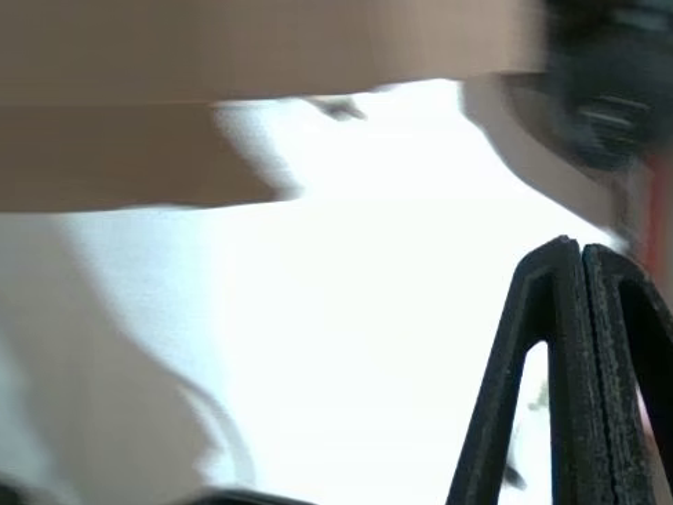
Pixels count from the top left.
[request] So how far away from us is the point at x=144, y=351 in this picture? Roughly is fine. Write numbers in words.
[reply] eight hundred five millimetres
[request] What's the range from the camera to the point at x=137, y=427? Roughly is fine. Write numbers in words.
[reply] eight hundred five millimetres
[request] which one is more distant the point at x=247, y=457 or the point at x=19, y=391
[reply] the point at x=247, y=457
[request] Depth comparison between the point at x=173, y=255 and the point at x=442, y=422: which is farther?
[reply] the point at x=442, y=422
